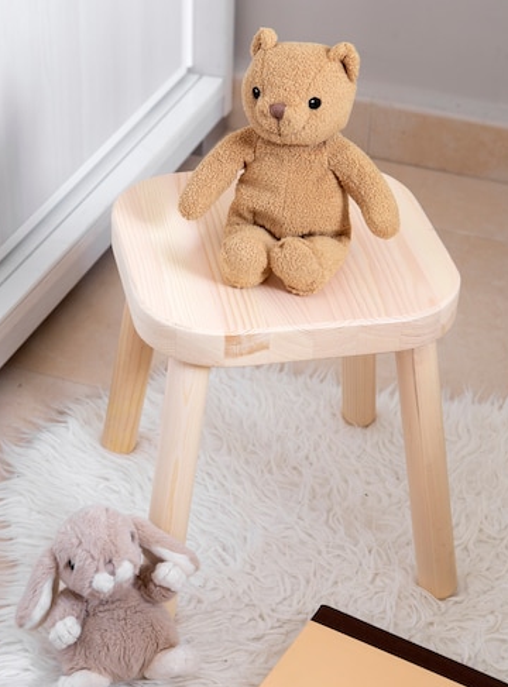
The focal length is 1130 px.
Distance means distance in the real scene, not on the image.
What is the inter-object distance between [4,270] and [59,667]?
52cm

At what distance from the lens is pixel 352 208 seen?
1186 millimetres

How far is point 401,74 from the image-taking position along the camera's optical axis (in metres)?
1.80

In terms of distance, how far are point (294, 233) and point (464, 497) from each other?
0.40 m

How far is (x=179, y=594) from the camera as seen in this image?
114cm

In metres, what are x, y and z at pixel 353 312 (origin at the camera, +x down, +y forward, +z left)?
(-0.03, 0.99, -0.09)

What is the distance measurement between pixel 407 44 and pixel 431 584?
94 cm

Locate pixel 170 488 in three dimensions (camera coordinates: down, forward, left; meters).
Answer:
(0.13, 1.04, 0.08)

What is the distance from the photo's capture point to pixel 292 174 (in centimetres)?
102

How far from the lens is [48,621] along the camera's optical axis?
3.37 feet

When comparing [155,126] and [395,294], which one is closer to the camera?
[395,294]

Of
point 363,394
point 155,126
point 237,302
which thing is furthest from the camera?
point 155,126

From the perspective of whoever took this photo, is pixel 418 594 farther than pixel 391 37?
No

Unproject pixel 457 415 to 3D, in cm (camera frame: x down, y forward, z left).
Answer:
(9, 137, -25)

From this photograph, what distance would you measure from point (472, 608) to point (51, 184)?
0.73 meters

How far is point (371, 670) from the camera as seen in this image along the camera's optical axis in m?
1.02

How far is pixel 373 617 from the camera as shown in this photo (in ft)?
3.70

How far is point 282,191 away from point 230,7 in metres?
0.84

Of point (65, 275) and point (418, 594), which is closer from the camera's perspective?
point (418, 594)

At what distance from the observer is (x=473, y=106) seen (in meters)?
1.79

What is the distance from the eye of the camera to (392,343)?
1.00 metres

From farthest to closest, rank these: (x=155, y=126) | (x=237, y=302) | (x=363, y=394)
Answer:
(x=155, y=126)
(x=363, y=394)
(x=237, y=302)

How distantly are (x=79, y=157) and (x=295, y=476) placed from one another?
21.0 inches
